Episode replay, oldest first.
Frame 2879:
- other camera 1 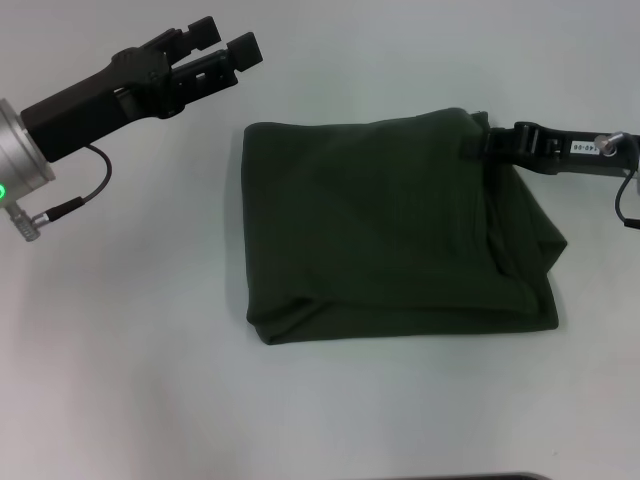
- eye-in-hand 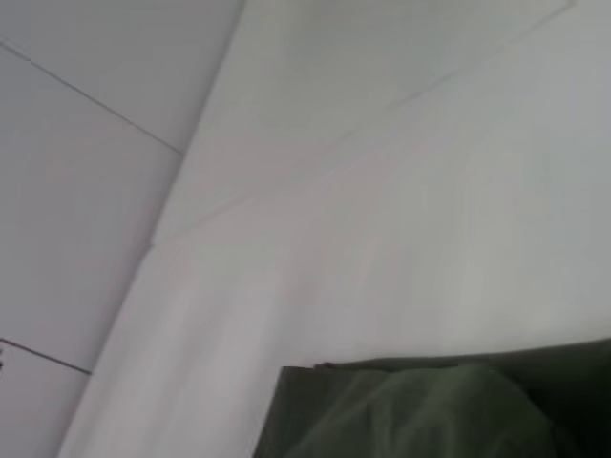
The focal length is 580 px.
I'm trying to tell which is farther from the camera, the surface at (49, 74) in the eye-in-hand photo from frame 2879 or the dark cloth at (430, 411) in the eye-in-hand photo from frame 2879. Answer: I'd go with the surface at (49, 74) in the eye-in-hand photo from frame 2879.
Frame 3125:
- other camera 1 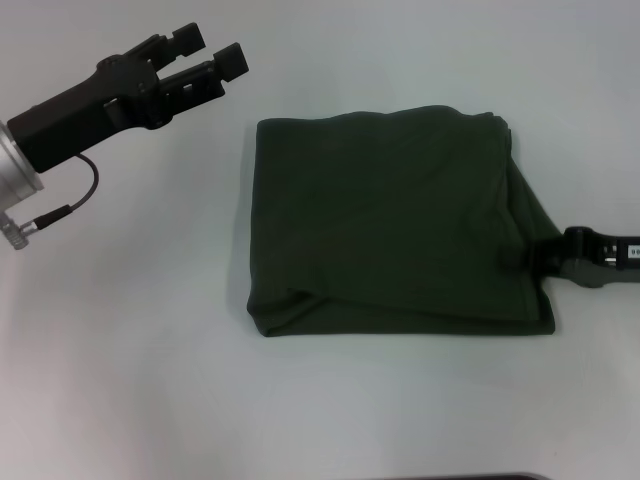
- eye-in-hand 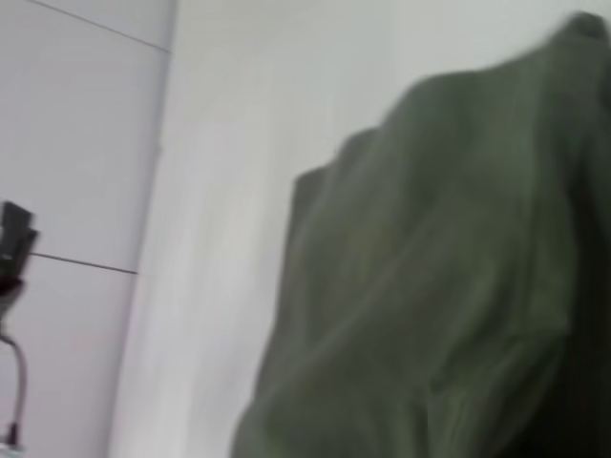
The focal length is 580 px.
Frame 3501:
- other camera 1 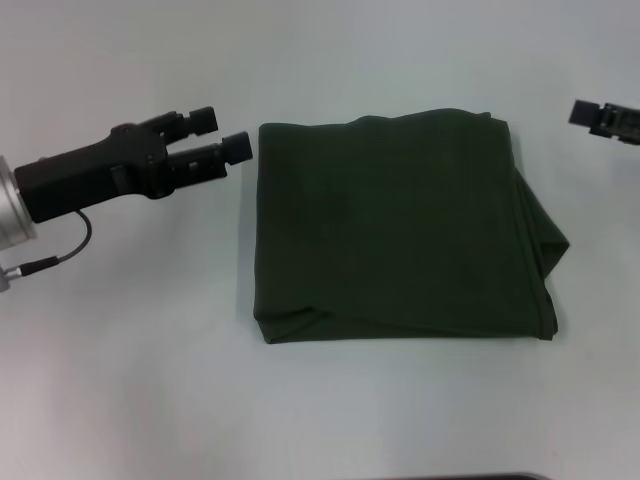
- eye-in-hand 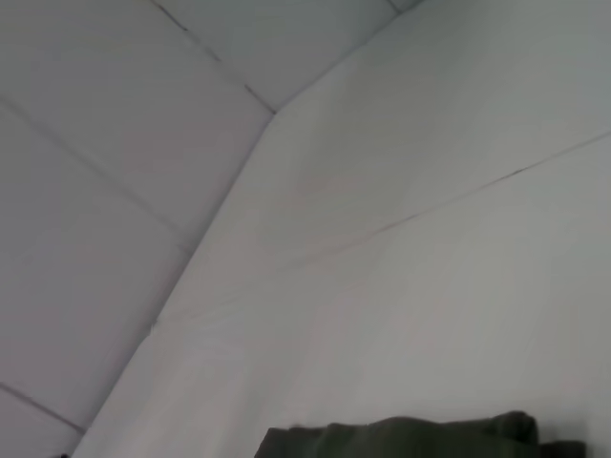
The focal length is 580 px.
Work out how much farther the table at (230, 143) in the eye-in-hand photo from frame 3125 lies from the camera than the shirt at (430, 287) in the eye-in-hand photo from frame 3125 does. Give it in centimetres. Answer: About 40.4 cm further away.
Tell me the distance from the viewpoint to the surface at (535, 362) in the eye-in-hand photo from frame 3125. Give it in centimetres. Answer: 19.8 cm from the camera.
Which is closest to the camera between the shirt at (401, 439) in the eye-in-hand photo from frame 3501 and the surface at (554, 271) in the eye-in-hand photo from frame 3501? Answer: The shirt at (401, 439) in the eye-in-hand photo from frame 3501, I think.
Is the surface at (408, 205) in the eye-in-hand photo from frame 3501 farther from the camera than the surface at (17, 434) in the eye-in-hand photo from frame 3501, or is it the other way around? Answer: The surface at (17, 434) in the eye-in-hand photo from frame 3501 sits farther back.
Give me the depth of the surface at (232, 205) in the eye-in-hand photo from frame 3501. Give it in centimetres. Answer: It's 109.3 cm away.
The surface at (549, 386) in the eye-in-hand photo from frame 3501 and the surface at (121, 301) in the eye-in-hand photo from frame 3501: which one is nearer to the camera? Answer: The surface at (549, 386) in the eye-in-hand photo from frame 3501 is nearer the lens.
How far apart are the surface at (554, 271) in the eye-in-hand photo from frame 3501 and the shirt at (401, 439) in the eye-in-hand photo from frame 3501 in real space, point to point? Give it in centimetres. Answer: Around 15.9 cm, point to point.
